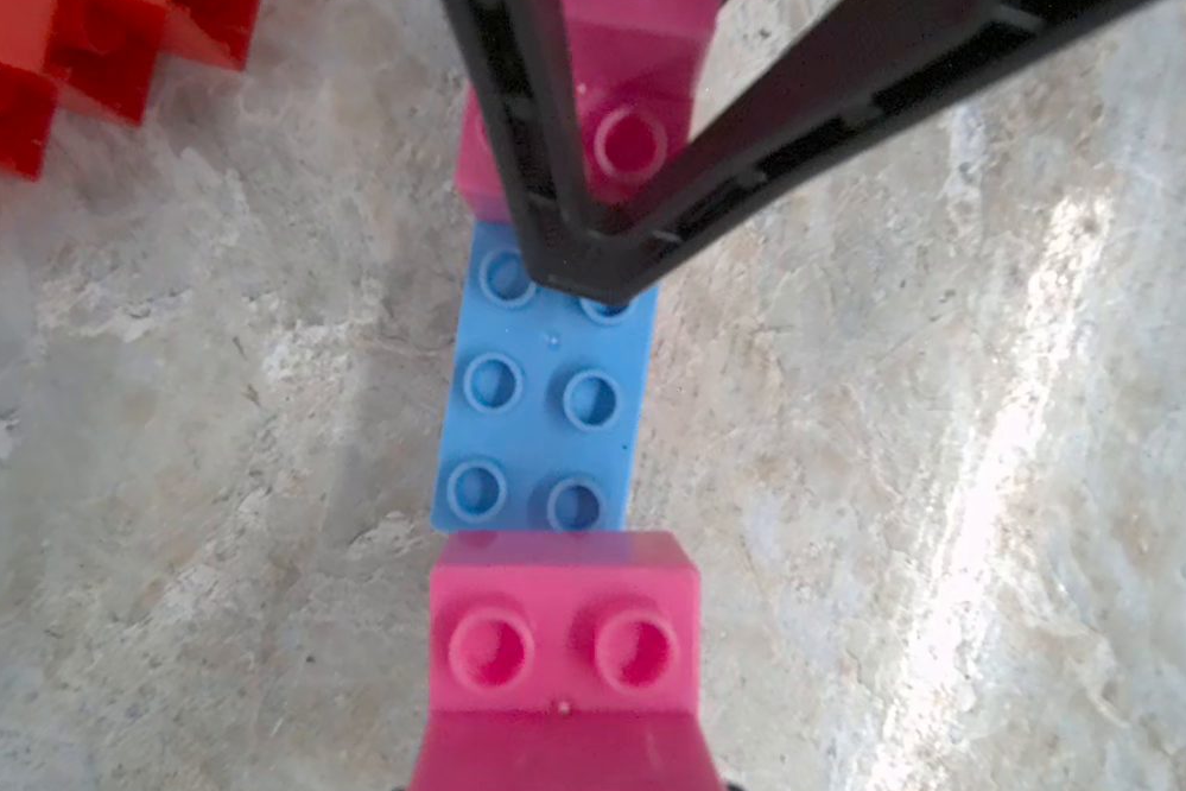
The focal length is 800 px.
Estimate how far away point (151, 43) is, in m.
0.167
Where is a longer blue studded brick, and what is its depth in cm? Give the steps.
Location: (538, 445)
Edge pixels: (454, 375), (641, 401)
Size in the image = sqrt((641 - 454)**2 + (401 - 375)**2) = 189 px
True size ~ 2.9 cm
Depth = focal length * true size / size in the image = 800 * 2.9 / 189 = 12.3 cm
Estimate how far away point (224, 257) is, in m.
0.171
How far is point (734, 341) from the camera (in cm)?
16.5
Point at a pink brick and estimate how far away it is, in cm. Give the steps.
Location: (562, 613)
Edge pixels: (432, 622), (698, 622)
Size in the image = 698 - 432 = 266 px
True size ~ 3.0 cm
Depth = focal length * true size / size in the image = 800 * 3.0 / 266 = 9.0 cm
